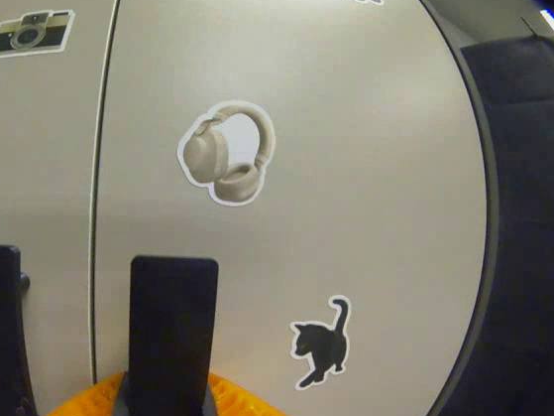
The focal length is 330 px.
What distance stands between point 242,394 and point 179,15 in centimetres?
22.0

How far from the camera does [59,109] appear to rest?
0.122m

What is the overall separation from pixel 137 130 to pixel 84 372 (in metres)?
0.140

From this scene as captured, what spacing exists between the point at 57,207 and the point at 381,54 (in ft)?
0.747

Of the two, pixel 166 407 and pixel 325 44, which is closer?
pixel 166 407

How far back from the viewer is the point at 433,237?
190 millimetres

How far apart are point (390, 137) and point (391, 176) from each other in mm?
27

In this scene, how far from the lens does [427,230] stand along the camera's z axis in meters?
0.188

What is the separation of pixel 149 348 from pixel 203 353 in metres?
0.020

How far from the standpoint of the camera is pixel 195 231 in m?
0.139

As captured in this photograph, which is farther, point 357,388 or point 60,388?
point 357,388

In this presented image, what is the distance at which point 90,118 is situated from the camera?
12.7cm

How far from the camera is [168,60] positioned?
0.468 ft

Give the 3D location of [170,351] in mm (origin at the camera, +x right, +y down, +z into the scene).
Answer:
(-33, 57, 95)

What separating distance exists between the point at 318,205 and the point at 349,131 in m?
0.051

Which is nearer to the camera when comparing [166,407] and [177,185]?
[166,407]

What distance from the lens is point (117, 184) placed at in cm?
12.9

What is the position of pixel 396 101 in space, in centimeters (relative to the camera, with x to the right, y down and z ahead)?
(8.4, -7.6, 18.9)

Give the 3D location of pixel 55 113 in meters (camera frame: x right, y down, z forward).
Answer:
(-0.103, -0.056, 0.121)

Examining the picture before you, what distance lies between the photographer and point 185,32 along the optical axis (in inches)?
5.82

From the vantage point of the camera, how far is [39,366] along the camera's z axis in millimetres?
107
